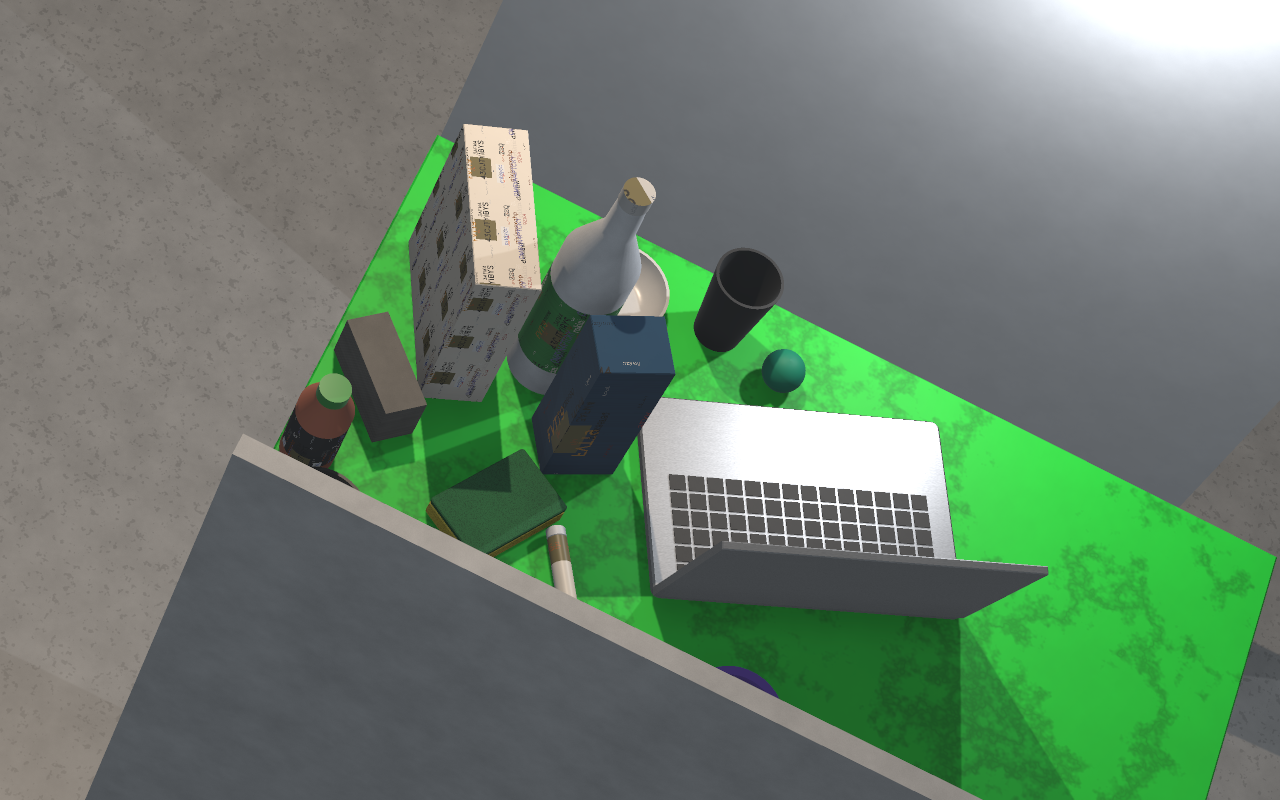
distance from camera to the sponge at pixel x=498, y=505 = 3.07 m
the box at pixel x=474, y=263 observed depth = 2.97 m
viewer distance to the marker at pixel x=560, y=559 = 3.07 m
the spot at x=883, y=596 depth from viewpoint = 3.10 m
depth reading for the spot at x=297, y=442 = 3.02 m
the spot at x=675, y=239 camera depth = 3.83 m
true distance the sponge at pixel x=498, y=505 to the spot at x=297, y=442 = 0.20 m
